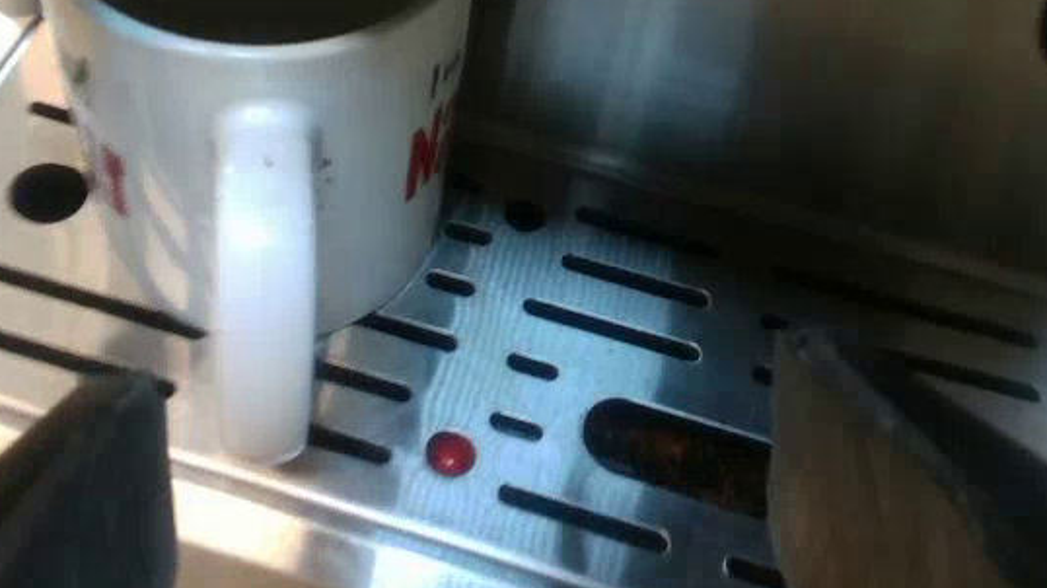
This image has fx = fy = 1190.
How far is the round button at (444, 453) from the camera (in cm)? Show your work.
Actual size ≈ 1.0 cm
Endpoints: (427, 453), (475, 453)
Size in the image = 475 - 427 = 48 px
Distance = focal length * actual size / size in the image = 1190 * 1.0 / 48 = 24.8 cm
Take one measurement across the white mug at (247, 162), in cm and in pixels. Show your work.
Actual size ≈ 7.8 cm
Endpoints: (104, 212), (454, 92)
Size in the image = sqrt((454 - 104)^2 + (212 - 92)^2) = 370 px
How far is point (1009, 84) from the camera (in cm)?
25.3
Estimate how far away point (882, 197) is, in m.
0.288
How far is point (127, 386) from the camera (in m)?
0.109
